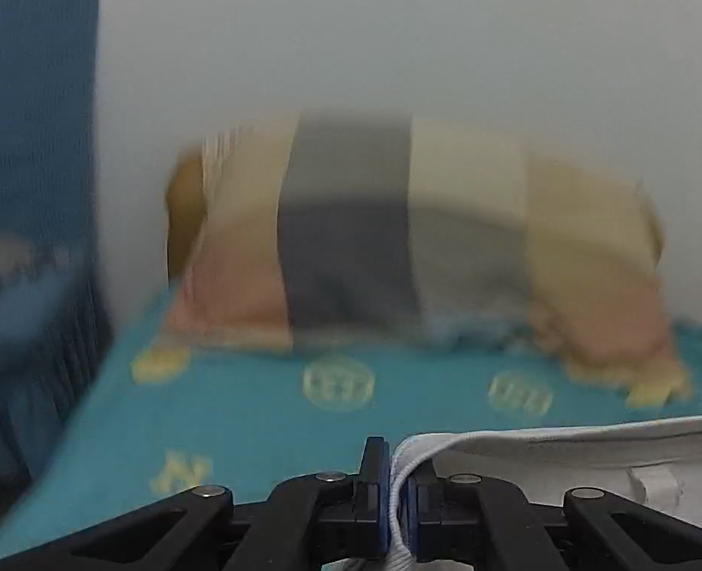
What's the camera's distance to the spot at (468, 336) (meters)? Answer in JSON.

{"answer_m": 0.651}

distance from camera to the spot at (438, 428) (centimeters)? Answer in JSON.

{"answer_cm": 49.3}

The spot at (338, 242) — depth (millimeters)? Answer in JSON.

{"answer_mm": 670}

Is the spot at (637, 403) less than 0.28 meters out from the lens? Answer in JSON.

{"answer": false}

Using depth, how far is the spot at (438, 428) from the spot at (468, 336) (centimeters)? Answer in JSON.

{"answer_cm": 18.2}

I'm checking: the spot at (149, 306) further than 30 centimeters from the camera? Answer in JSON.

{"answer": true}

